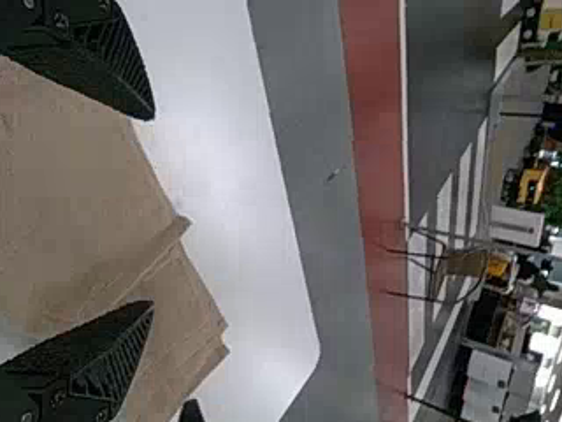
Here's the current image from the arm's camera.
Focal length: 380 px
The distance between the lens and point (422, 181) is 12.4 feet.
From the viewpoint of this photo, point (244, 338) is 1.9 feet away.
The distance of point (244, 338) from point (46, 85) is about 1.4 feet.
Between point (176, 167) and point (46, 85), the one that lies farther from the camera is point (176, 167).
